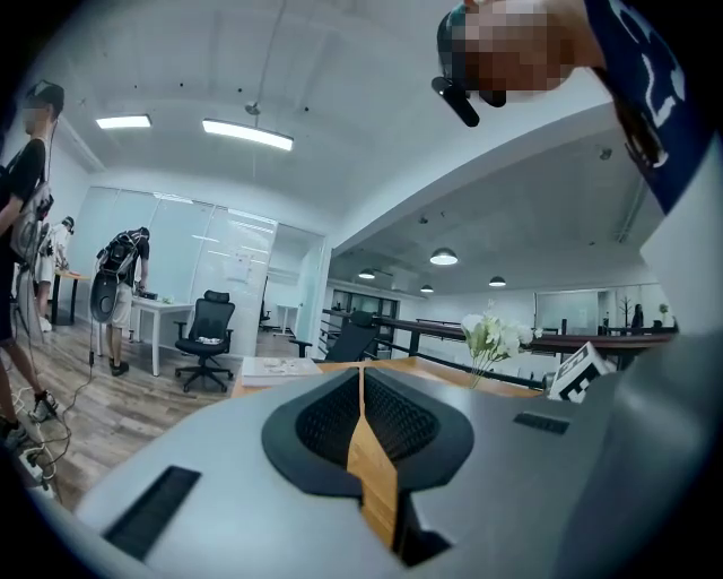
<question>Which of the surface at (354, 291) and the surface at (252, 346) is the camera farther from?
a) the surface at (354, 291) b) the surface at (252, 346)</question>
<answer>a</answer>
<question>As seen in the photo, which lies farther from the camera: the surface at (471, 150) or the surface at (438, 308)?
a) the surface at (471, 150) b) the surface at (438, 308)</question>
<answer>b</answer>
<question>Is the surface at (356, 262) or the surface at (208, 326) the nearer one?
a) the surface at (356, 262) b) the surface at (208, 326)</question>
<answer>b</answer>
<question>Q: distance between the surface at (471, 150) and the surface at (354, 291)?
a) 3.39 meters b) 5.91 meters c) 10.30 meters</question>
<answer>b</answer>
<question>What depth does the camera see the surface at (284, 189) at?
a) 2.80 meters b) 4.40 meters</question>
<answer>a</answer>
